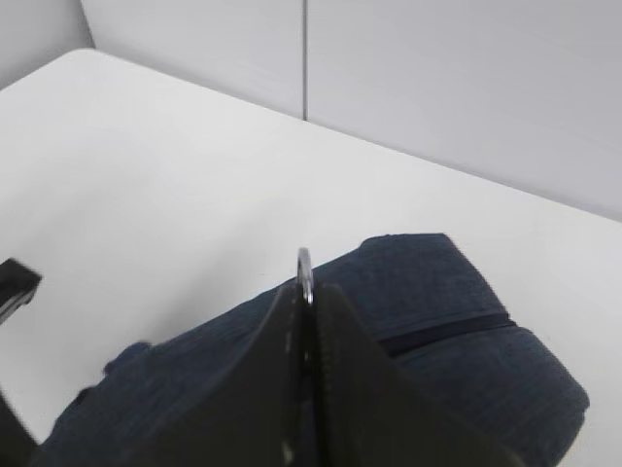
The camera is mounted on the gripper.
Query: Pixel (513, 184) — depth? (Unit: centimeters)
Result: It's roughly 54.4 cm from the lens.
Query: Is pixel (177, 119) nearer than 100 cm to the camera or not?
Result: yes
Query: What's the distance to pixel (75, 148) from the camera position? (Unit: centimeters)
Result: Close to 59.3 cm.
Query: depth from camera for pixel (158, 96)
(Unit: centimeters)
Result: Around 66.6 cm.
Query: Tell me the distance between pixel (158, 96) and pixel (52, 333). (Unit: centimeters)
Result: It comes to 36.4 cm.
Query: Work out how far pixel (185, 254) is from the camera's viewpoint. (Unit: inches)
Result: Approximately 18.7 in.
